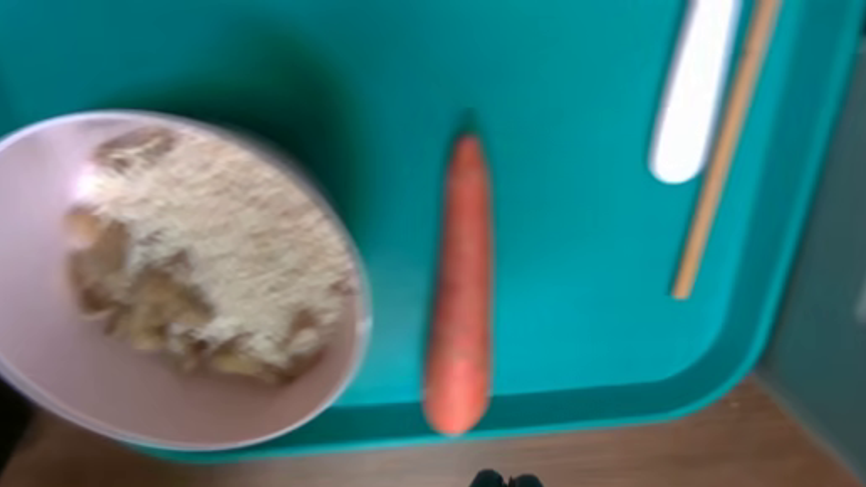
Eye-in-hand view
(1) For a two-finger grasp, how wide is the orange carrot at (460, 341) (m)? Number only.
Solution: 0.021
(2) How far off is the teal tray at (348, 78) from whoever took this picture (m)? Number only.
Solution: 0.187
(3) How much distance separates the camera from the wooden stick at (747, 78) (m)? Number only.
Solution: 0.202
